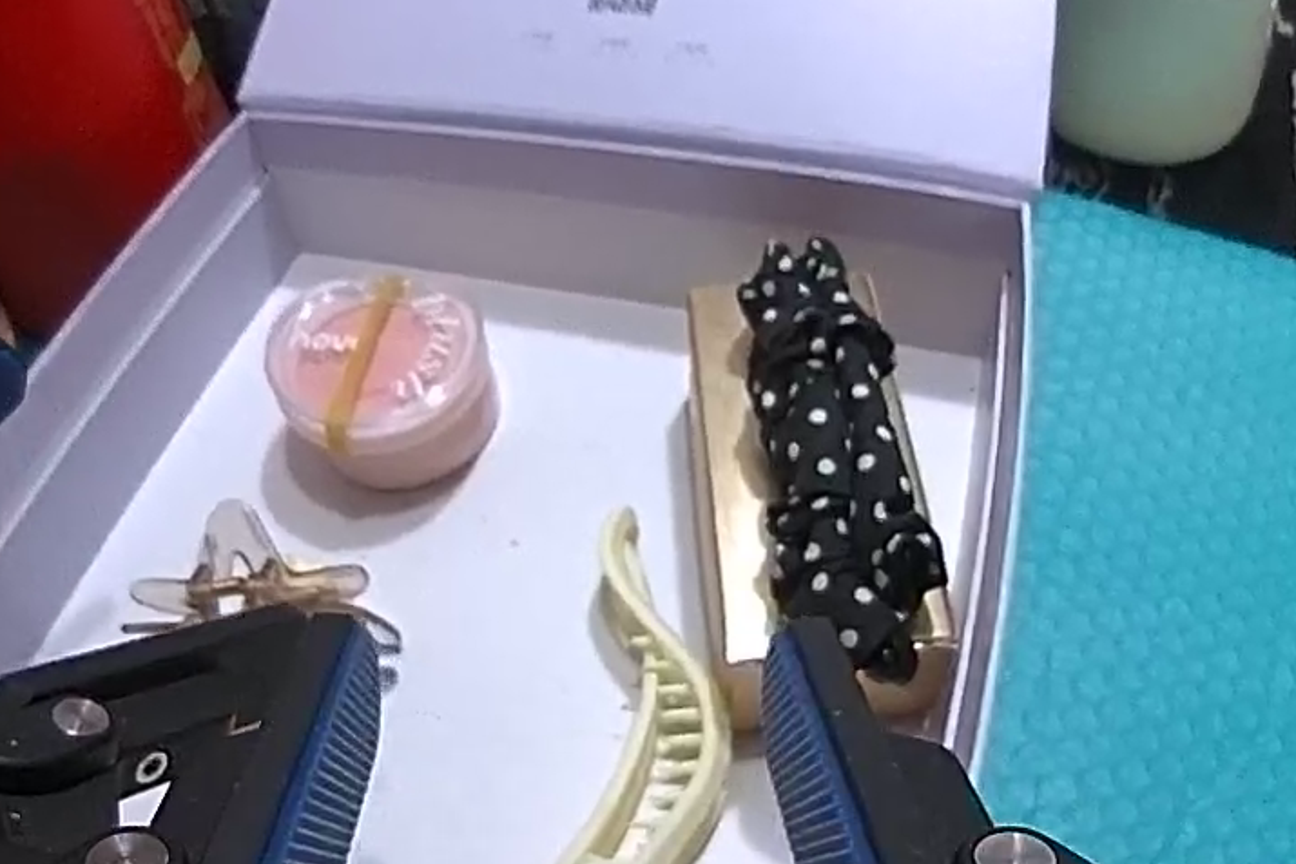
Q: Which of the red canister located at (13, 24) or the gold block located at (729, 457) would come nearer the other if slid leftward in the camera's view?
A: The gold block.
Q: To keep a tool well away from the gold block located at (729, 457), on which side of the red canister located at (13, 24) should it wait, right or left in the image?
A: Left.
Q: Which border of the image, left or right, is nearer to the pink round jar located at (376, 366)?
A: Left.
